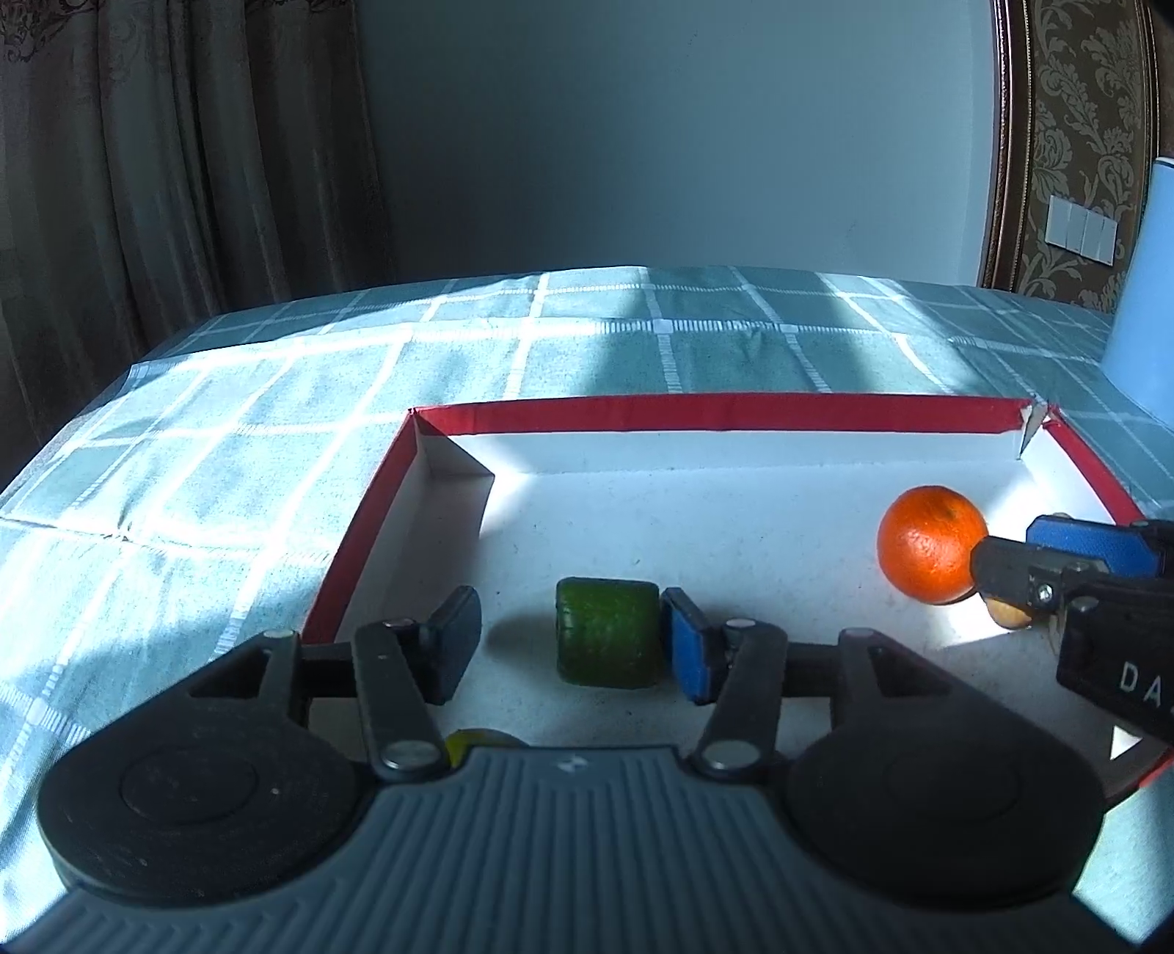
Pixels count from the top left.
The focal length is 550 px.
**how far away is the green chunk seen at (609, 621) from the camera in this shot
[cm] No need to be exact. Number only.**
13

